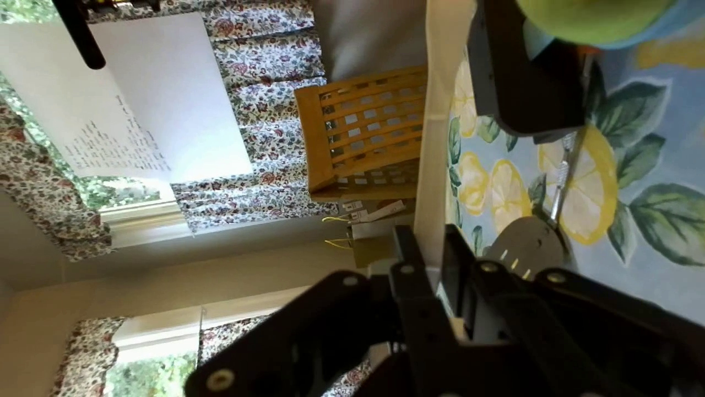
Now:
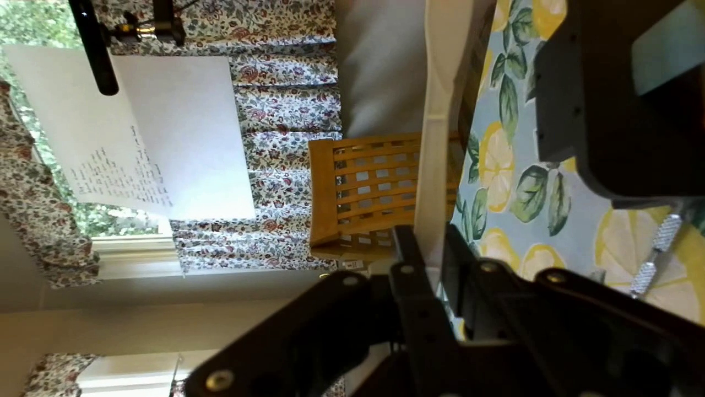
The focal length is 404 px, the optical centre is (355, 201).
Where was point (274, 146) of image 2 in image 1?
[261, 99]
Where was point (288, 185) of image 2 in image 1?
[280, 136]
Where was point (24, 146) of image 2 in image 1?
[15, 128]
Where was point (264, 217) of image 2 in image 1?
[261, 170]
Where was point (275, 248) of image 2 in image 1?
[276, 199]
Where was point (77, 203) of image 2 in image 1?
[74, 177]
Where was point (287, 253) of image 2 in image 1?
[288, 202]
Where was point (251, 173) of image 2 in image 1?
[242, 128]
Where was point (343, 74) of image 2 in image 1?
[319, 16]
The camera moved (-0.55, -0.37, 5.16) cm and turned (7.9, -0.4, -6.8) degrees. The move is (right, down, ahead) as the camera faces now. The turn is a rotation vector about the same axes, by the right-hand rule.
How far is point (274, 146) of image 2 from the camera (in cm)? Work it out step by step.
Match in image 1: (261, 99)
Lens distortion: small
With the camera's turn undone = (261, 99) rotated by (-7.9, 0.4, 6.8) degrees = (276, 147)
Shift in x = 276 − 274 = 2 px, too small to triangulate
Depth ≈ 139.6 cm
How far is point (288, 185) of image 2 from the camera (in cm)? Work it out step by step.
Match in image 1: (280, 136)
Lens distortion: small
With the camera's turn undone = (280, 136) rotated by (-7.9, 0.4, 6.8) degrees = (289, 184)
Shift in x = 289 − 288 = 1 px, too small to triangulate
Depth ≈ 147.6 cm
